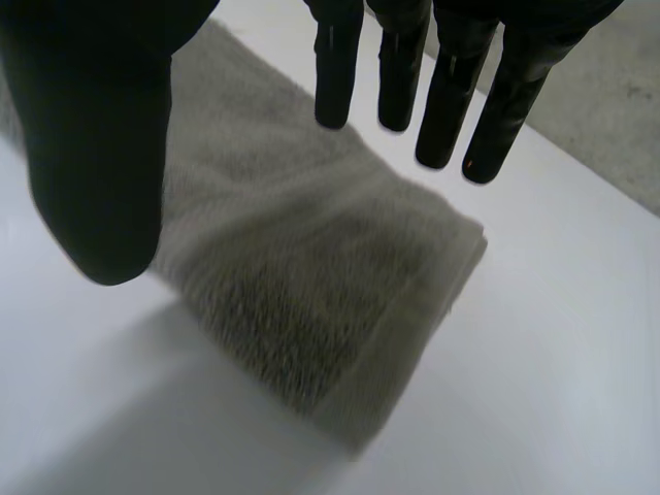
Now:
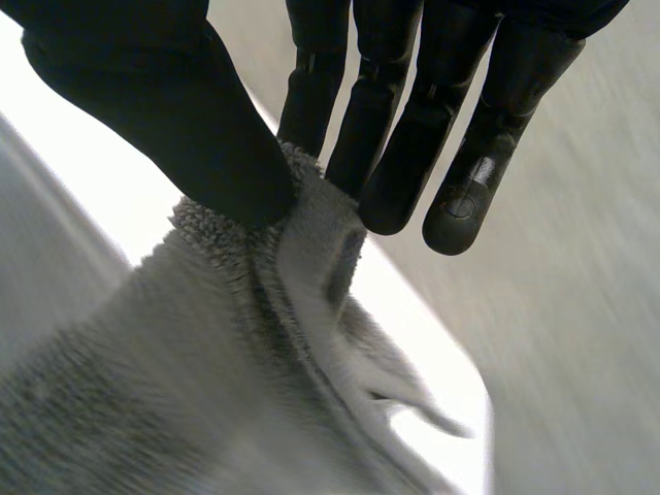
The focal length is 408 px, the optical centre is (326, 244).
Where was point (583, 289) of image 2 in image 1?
out of view
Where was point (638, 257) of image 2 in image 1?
out of view
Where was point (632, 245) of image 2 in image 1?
out of view
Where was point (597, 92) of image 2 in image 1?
out of view
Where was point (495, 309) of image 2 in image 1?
out of view
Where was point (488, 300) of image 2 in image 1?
out of view
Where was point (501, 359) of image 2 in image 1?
out of view
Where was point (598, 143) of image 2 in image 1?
out of view
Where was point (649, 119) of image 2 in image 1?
out of view
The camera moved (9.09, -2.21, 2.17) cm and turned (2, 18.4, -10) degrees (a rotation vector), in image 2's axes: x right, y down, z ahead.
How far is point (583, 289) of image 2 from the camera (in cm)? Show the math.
Match in image 1: out of view, so can't triangulate
Depth by eye ≈ 57.3 cm
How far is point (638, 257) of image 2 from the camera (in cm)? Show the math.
Match in image 1: out of view, so can't triangulate
Depth by eye ≈ 54.2 cm
